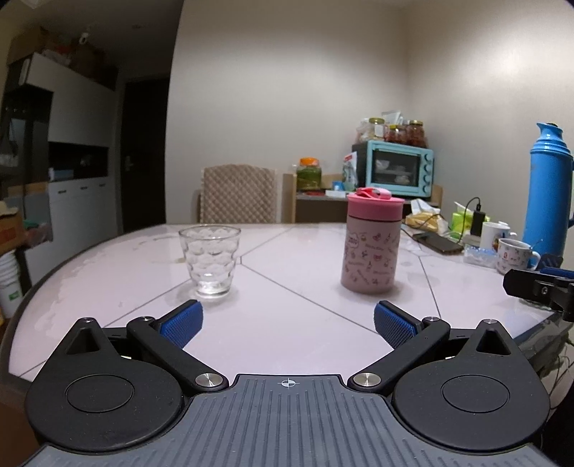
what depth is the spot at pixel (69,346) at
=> Its depth is about 0.063 m.
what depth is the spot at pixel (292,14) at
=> Its depth is about 1.335 m.
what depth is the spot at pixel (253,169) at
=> Its depth is about 1.447 m.
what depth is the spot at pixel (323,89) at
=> Its depth is about 1.491 m.
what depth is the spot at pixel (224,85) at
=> Its depth is about 1.411 m.
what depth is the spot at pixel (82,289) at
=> Its depth is about 0.330 m.
